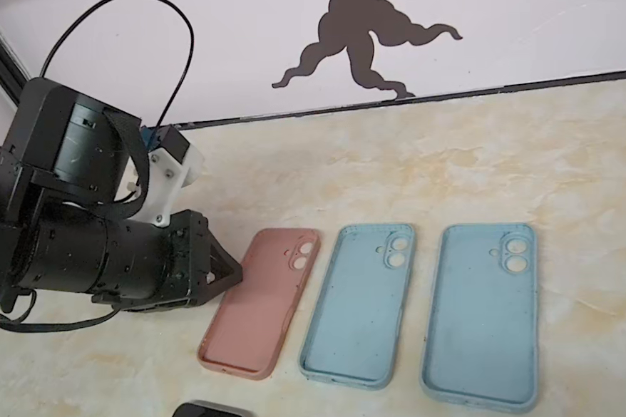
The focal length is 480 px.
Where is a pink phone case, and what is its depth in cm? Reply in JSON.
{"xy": [242, 341], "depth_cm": 42.2}
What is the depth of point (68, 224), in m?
0.310
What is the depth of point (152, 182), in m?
0.390
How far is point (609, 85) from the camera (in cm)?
48.5
